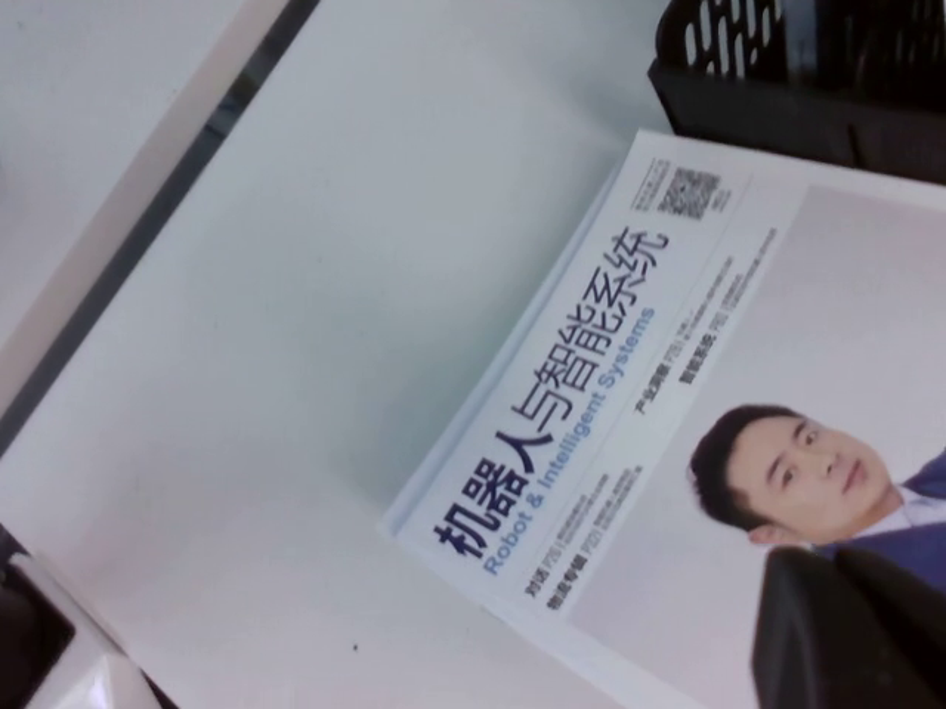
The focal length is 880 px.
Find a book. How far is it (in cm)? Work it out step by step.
Position in the image: (714, 390)
Edges: (584, 676), (910, 182)
Span in the image = √((910 − 584)² + (676 − 182)²) = 592 px
Actual span ≈ 22.8 cm
Distance from the camera = focal length × actual span ÷ span in the image = 880 × 22.8 ÷ 592 = 33.9 cm
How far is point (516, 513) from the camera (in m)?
0.366
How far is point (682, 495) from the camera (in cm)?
34.0
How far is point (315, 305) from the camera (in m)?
0.545
